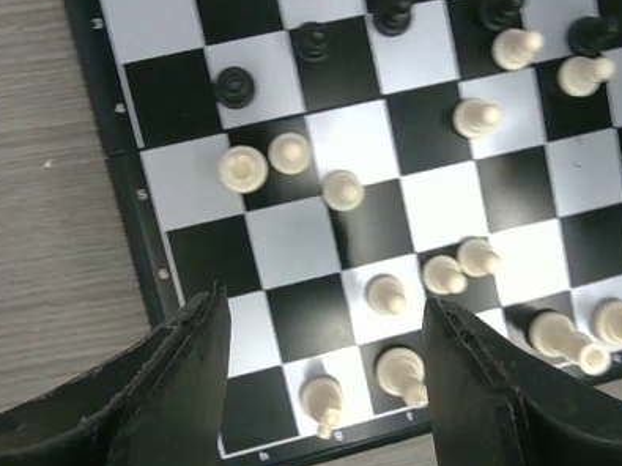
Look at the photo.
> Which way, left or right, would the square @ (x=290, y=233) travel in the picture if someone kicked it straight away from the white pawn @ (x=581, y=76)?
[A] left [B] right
[A]
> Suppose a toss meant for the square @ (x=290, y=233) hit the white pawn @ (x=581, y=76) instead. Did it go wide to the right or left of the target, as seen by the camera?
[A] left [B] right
[B]
